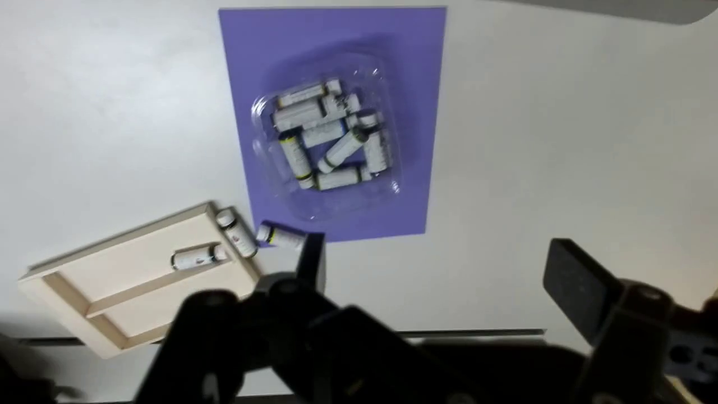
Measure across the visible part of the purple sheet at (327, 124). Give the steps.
True span ≈ 25.8 cm
Endpoints: (237, 125), (435, 124)
Apparent span = √((435 - 237)² + (125 - 124)²) = 198 px
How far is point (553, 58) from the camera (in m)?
0.53
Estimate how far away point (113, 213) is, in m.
0.55
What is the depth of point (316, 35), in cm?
47.2
